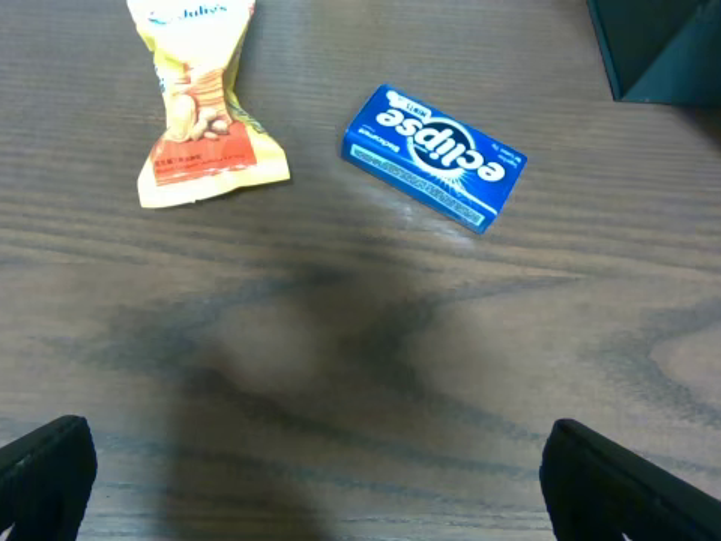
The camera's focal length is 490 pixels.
<question>How far ahead of the fingertips is the yellow-orange snack packet, measured along the gripper's pointing direction, in cm? Round it.</question>
<answer>14 cm.</answer>
<question>How far ahead of the fingertips is the blue Eclipse gum box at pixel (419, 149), measured along the gripper's pointing direction, in cm? Round it.</question>
<answer>15 cm.</answer>
<question>Lateral shift needed to align the end effector with the yellow-orange snack packet, in cm? Round it.</question>
<answer>4 cm to the left.</answer>
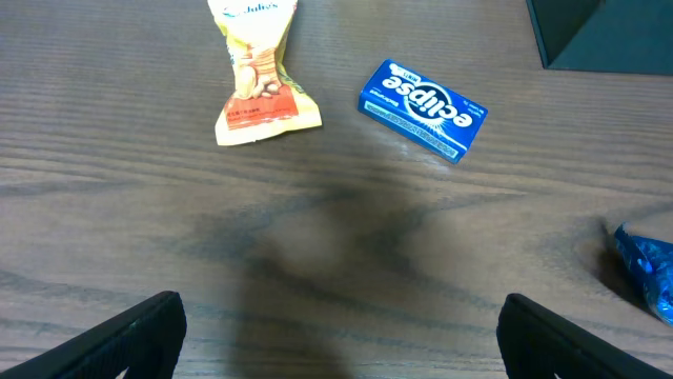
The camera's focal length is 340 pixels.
<question>How far ahead of the fingertips is the yellow-orange snack packet, measured along the gripper's pointing direction, in cm? Round it.</question>
<answer>14 cm.</answer>
<question>How far ahead of the fingertips is the blue Eclipse gum box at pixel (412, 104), measured along the gripper's pointing direction, in cm? Round it.</question>
<answer>15 cm.</answer>
<question>Lateral shift needed to align the end effector with the blue Eclipse gum box, in cm? Round it.</question>
<answer>5 cm to the right.</answer>
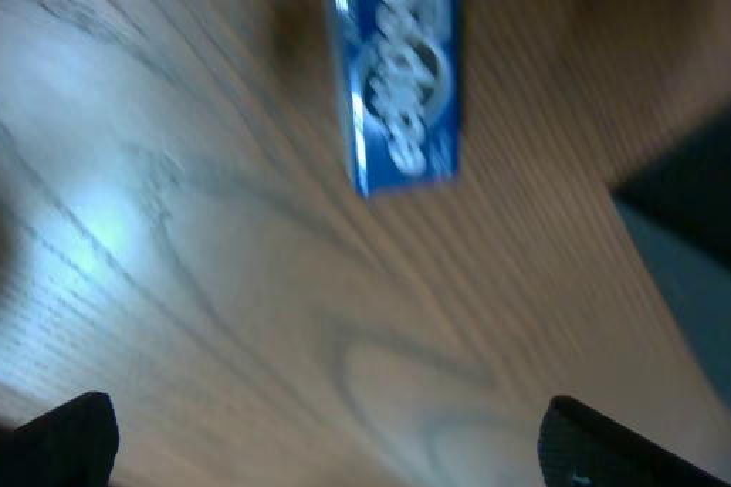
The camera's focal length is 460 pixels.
<question>How far ahead of the fingertips is the blue Eclipse gum box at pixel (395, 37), measured along the gripper's pointing direction, in cm? Round it.</question>
<answer>8 cm.</answer>
<question>Lateral shift needed to align the end effector with the blue Eclipse gum box, in cm? Round it.</question>
<answer>2 cm to the right.</answer>
